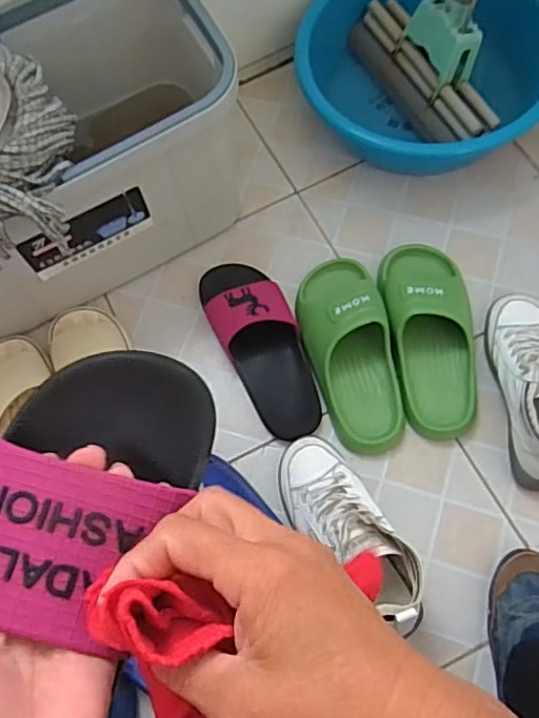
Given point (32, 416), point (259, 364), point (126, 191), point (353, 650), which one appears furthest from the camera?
point (259, 364)

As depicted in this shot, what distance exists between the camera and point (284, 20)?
0.945m

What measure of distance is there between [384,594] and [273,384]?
0.273m

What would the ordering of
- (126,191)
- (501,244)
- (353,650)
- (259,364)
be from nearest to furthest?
1. (353,650)
2. (126,191)
3. (259,364)
4. (501,244)

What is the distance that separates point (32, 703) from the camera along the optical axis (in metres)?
0.230

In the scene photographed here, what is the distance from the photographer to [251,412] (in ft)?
2.552

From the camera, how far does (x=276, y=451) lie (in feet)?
2.462

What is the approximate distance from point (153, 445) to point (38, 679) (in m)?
0.109

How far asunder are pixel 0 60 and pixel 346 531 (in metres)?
0.584

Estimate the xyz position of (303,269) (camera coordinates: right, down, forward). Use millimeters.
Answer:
(45, -118, 840)

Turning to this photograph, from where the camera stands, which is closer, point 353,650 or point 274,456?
point 353,650

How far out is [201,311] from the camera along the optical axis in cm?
82.9

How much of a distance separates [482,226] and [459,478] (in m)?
0.354

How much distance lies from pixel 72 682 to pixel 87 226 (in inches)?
21.86

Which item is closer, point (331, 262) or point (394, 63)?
point (331, 262)

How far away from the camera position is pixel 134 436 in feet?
0.976

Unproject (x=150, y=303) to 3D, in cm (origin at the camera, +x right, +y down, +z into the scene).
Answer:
(-16.2, -7.5, 84.8)

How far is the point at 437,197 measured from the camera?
0.891 metres

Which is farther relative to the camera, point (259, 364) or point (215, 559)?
point (259, 364)

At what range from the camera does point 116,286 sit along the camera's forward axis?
0.853 m

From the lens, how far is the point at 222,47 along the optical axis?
0.649 m

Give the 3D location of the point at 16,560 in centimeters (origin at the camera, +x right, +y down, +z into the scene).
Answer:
(-10.5, 8.3, 25.3)

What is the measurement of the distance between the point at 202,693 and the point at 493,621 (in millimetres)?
521
